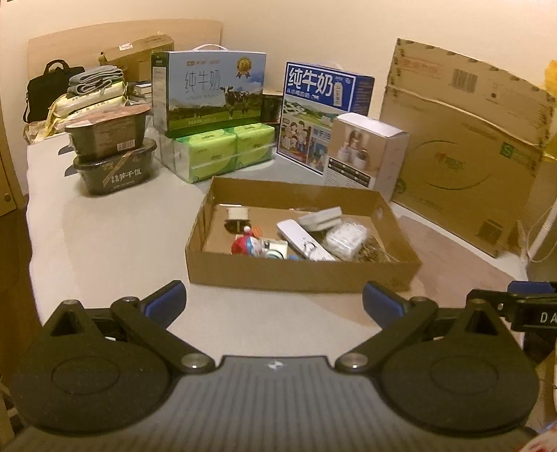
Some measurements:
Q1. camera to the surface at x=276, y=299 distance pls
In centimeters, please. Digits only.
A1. 36.0

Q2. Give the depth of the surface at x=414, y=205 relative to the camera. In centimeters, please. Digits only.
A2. 59.2

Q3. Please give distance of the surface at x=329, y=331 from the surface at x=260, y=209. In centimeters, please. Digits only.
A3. 27.8

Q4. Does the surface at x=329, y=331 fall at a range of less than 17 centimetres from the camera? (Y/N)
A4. N

